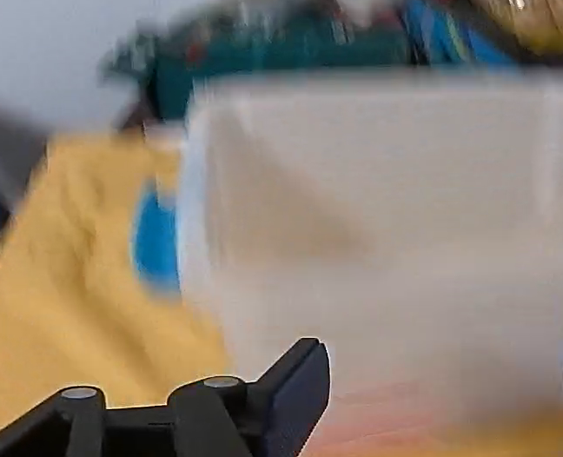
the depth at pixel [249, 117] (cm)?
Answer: 36.2 centimeters
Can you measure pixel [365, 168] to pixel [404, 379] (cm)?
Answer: 15.0 centimeters
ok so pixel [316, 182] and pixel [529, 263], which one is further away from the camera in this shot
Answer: pixel [316, 182]
